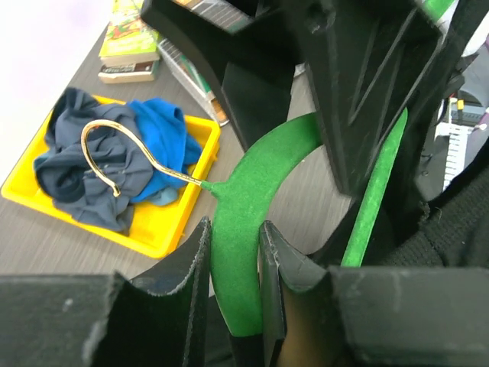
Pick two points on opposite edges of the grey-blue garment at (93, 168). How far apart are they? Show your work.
True span ≈ 20.2 cm
Opposite edges: (75, 219), (116, 104)
Span in pixels = √((116 - 75)² + (219 - 104)²) = 122 px
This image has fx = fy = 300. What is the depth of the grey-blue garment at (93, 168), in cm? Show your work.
Distance = focal length · true span / span in pixels = 300 · 20.2 / 122 = 49.7 cm
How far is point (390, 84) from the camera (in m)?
0.133
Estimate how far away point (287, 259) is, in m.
0.090
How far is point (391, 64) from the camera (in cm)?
12.9
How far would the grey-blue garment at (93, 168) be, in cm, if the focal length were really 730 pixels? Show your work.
Distance = focal length · true span / span in pixels = 730 · 20.2 / 122 = 120.9 cm
